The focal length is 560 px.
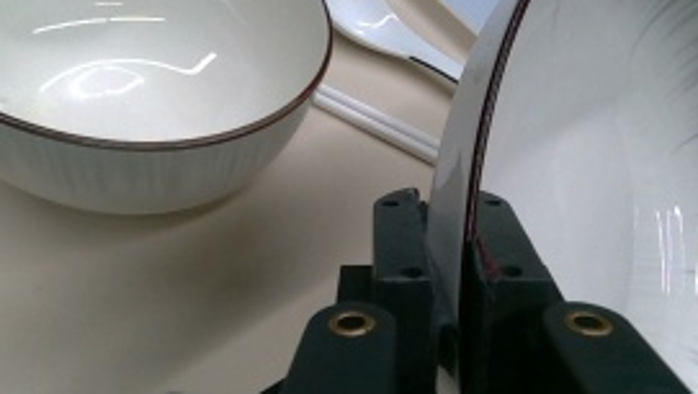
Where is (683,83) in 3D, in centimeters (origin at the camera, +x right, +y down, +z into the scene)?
(11.0, -3.7, 17.7)

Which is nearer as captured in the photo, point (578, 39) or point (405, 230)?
point (405, 230)

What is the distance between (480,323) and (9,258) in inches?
6.06

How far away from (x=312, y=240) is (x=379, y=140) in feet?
0.214

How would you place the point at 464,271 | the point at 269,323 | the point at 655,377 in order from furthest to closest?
the point at 269,323 → the point at 464,271 → the point at 655,377

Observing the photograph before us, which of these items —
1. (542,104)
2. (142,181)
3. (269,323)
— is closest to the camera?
(142,181)

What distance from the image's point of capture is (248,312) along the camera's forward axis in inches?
7.29

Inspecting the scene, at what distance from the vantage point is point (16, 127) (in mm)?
124

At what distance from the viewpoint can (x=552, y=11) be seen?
0.135m

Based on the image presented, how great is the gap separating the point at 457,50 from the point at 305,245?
15.9 centimetres

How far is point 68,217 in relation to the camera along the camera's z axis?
18.6 cm

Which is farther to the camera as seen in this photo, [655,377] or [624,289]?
[624,289]

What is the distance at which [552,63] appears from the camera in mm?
156

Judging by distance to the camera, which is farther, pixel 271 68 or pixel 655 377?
pixel 271 68

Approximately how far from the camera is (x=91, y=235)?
0.606ft

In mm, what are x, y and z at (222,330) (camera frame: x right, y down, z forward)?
(-40, 43, 179)

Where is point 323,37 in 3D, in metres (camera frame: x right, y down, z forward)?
(-0.008, -0.049, 0.175)

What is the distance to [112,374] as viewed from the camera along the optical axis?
0.162 metres

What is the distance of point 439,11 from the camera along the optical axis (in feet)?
1.025

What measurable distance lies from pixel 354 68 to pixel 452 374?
0.694 feet

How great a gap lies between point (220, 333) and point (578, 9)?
5.51 inches

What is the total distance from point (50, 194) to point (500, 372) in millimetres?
125

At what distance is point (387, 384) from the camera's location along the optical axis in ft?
0.197
